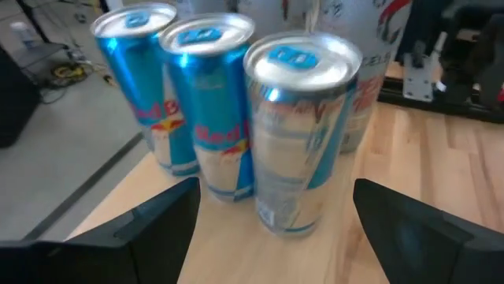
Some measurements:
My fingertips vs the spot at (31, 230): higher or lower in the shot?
Higher.

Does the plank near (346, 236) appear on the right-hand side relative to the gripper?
Yes.

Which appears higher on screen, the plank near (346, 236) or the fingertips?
The fingertips.

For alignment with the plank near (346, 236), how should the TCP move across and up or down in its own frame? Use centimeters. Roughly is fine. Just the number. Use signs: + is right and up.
(11, -17)

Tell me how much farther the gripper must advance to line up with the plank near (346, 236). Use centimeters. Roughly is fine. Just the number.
18

